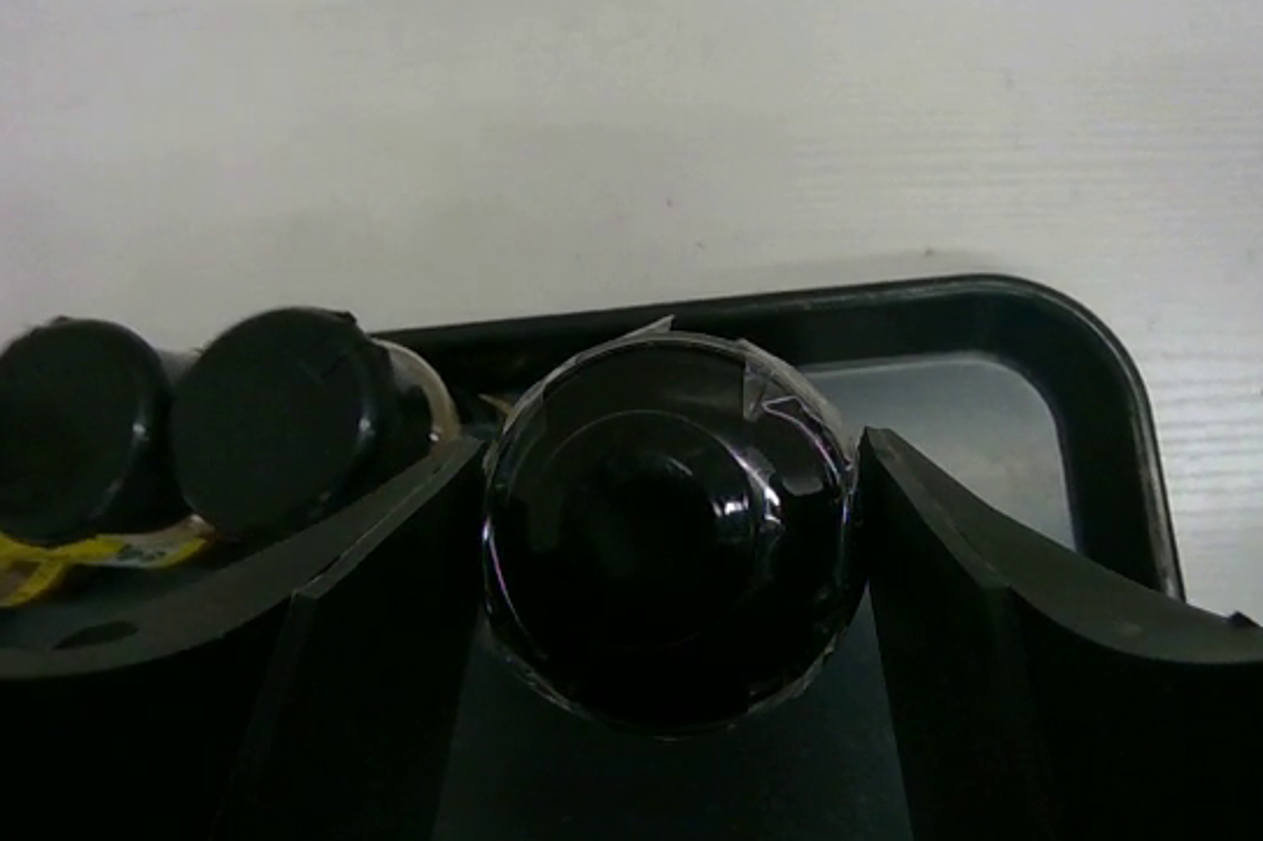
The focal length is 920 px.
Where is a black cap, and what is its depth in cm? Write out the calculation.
Pixel: (61, 446)
Edge pixels: (49, 324), (76, 539)
Size in the image = √((76 - 49)² + (539 - 324)²) = 217 px
Physical size ≈ 4.0 cm
Distance = focal length × physical size / size in the image = 920 × 4.0 / 217 = 17.0 cm
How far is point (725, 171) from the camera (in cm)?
27.1
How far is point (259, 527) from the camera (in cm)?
15.2
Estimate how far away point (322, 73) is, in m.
0.295
